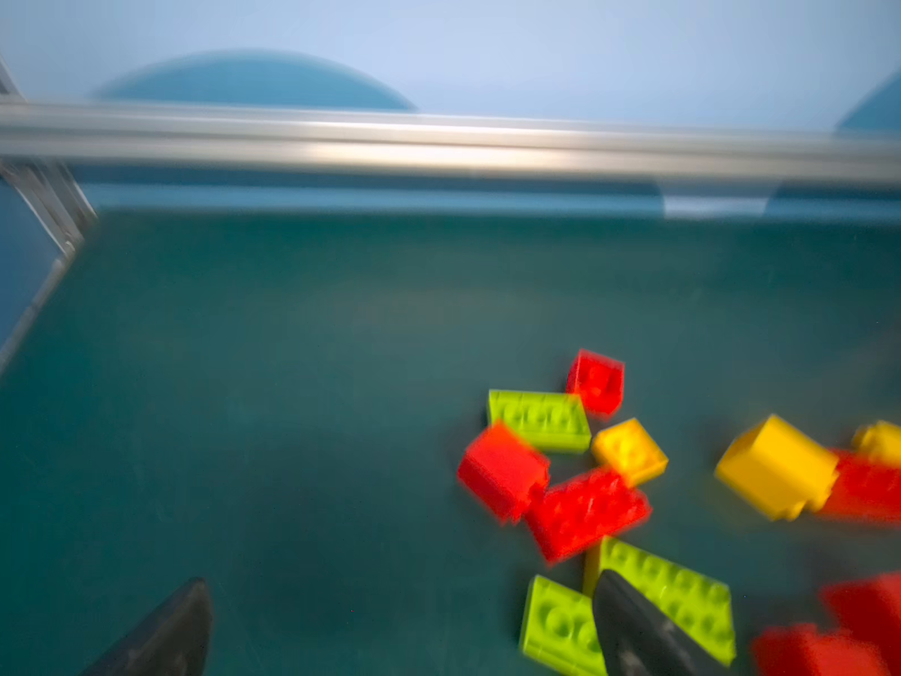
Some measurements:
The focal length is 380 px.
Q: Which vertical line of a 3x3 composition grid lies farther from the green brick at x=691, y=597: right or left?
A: left
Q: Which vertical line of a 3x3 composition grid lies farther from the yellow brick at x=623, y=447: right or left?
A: left
